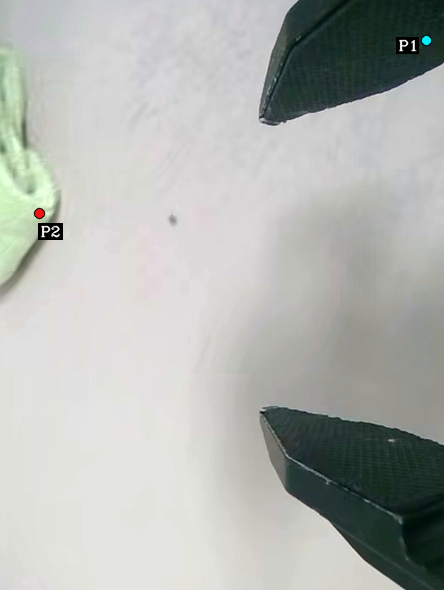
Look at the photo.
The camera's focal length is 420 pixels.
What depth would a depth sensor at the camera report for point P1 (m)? 0.071
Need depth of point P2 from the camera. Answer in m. 0.265
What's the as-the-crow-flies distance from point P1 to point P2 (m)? 0.245
